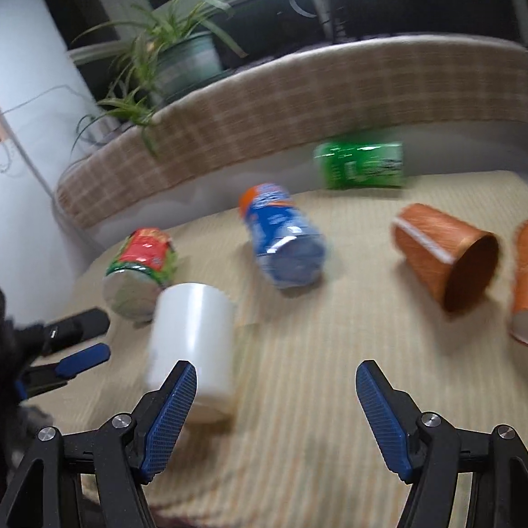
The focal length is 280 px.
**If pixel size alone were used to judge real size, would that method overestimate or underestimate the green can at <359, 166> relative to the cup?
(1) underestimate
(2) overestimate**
(1) underestimate

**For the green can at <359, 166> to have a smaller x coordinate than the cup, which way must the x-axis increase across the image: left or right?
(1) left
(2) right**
(1) left

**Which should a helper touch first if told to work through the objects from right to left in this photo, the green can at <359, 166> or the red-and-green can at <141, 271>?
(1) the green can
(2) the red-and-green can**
(1) the green can

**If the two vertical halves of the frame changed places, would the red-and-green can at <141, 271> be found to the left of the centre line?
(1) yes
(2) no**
(2) no

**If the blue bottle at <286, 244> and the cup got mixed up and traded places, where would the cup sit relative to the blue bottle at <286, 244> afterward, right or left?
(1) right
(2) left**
(1) right

